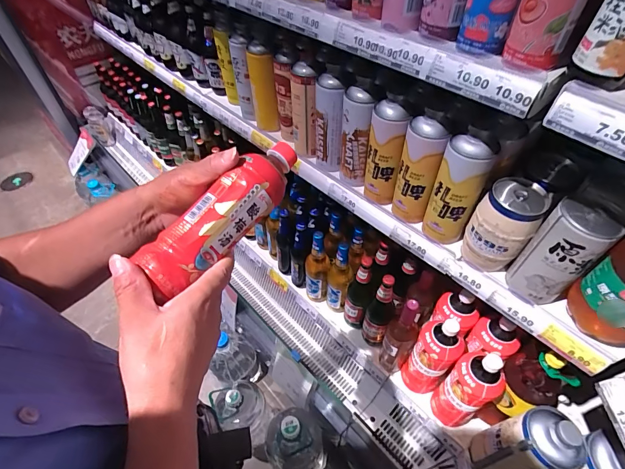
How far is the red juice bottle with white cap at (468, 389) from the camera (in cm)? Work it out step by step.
Endpoints: (432, 413), (503, 360)
Real size ≈ 19.5 cm
Size in the image = √((503 − 432)² + (413 − 360)²) = 89 px
Focal length ≈ 340 px
Depth = focal length × real size ÷ size in the image = 340 × 19.5 ÷ 89 = 74.5 cm
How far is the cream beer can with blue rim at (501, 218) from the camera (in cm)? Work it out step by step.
Endpoints: (532, 181), (472, 266)
Real size ≈ 18.1 cm
Size in the image = √((532 − 472)² + (266 − 181)²) = 104 px
Depth = focal length × real size ÷ size in the image = 340 × 18.1 ÷ 104 = 59.2 cm
